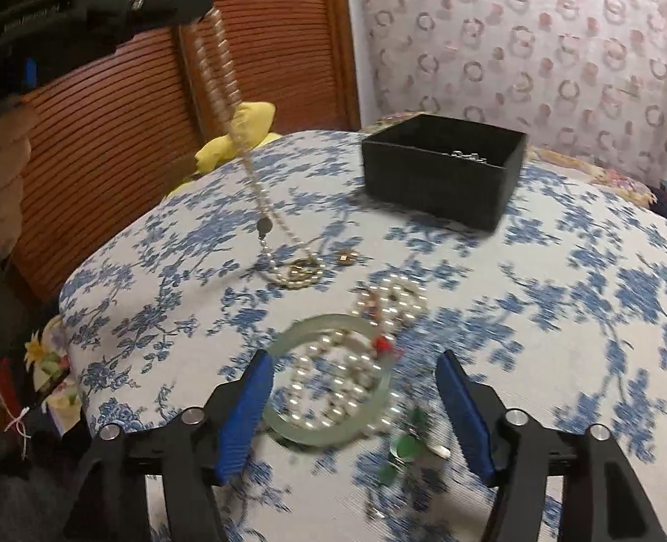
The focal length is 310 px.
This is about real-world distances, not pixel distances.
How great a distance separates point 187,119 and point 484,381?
99.3 centimetres

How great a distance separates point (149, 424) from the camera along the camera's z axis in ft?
0.448

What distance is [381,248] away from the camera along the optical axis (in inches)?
8.77

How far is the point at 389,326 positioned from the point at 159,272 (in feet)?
0.690

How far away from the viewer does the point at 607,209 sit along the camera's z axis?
0.742 ft

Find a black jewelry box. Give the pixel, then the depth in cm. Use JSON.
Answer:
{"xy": [443, 175], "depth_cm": 21.7}

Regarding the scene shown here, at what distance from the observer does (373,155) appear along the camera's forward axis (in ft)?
0.816

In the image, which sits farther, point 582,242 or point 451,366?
point 582,242

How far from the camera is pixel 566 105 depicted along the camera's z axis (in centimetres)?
126.6

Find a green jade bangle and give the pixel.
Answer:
(306, 433)

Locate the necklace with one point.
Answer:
[252,178]

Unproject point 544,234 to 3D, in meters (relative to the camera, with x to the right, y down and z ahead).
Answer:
(0.176, -0.033, 0.210)

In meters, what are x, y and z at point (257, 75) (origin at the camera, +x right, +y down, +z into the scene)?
(-0.273, -0.679, 0.880)

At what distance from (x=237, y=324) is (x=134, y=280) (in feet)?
0.467

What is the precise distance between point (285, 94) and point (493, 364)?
1164mm

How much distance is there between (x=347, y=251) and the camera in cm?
22.5

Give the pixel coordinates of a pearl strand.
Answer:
(341, 382)

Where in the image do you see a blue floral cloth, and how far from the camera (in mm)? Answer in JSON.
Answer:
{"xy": [604, 321], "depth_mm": 137}

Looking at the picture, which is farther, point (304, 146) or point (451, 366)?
point (304, 146)

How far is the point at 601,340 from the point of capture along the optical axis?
0.422 ft

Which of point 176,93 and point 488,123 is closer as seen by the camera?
point 176,93

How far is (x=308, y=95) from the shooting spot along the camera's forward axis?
43.49 inches
